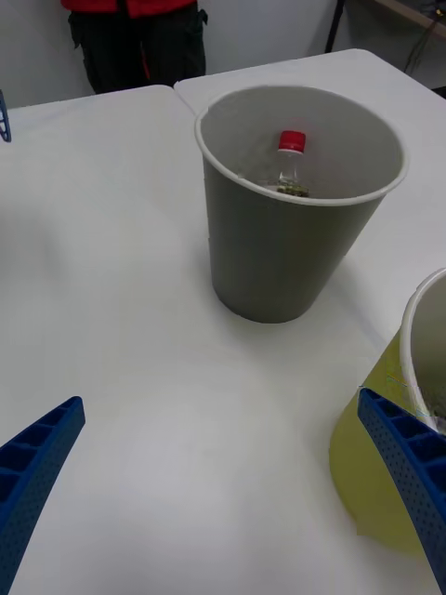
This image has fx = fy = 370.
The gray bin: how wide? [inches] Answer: 7.5
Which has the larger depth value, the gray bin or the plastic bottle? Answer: plastic bottle
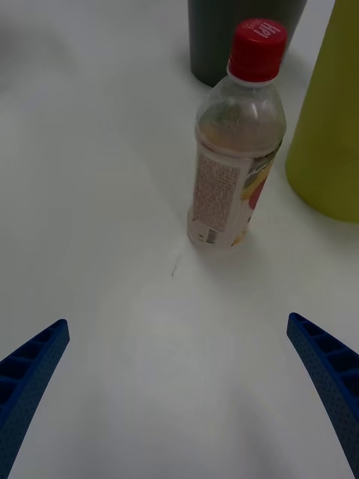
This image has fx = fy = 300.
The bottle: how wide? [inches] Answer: 2.5
